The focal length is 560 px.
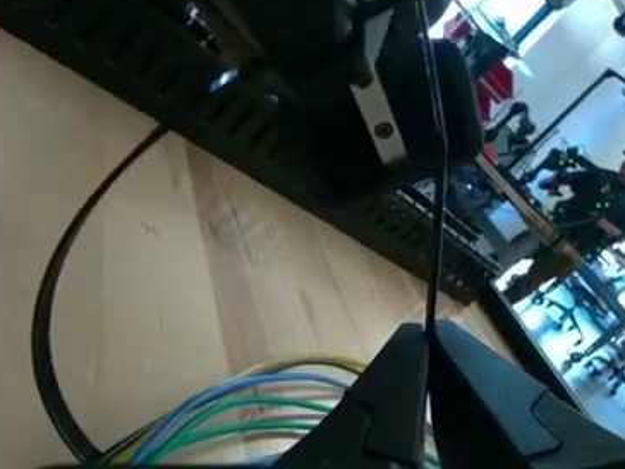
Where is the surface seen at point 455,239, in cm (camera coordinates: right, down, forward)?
(11.7, 0.4, 44.4)

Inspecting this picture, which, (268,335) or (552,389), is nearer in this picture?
(268,335)

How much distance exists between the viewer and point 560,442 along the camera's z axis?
0.188 feet

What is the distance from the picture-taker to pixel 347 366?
0.24 meters

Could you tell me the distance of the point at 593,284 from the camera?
3.83m

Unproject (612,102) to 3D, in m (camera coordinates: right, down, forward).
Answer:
(2.107, -0.937, 3.701)

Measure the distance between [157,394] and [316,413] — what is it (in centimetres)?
6.6

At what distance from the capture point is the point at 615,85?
370.9cm

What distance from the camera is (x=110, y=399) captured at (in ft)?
0.47

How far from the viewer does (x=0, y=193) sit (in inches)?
6.80

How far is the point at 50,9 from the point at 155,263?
5.06 inches

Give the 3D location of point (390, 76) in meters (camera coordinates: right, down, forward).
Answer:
(0.025, -0.050, 0.176)

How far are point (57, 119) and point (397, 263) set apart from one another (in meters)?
0.25

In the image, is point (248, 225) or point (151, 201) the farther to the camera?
point (248, 225)

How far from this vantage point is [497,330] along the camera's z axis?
48.6 cm

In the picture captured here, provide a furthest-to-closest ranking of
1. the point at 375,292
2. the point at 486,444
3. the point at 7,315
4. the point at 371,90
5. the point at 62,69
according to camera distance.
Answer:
1. the point at 375,292
2. the point at 62,69
3. the point at 371,90
4. the point at 7,315
5. the point at 486,444

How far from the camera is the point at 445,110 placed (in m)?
0.18

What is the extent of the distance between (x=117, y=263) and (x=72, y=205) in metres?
0.03

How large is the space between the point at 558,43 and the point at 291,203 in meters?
4.08

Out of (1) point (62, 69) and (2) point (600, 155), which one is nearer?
(1) point (62, 69)

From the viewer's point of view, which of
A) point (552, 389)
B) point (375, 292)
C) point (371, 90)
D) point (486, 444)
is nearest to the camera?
point (486, 444)

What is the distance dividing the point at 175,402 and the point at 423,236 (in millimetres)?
291

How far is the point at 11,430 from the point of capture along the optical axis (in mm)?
120
